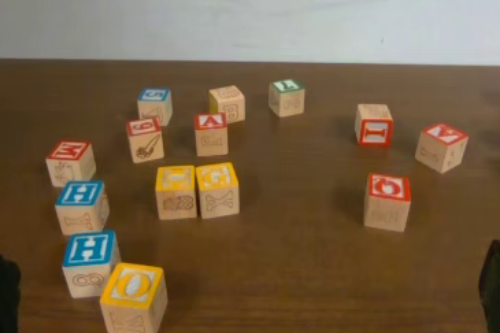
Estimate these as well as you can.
tcp to the yellow block at (133, 282) along the approach axis, how far
A rough figure will do.
13 centimeters

Robot, how far up or down in your own frame do you need to shift to line up with the yellow block at (133, 282)? A rough figure will do.
Down: 13 centimeters

lateral offset of the yellow block at (133, 282) from the gripper fingers? A rough figure will do.
Left: 6 centimeters

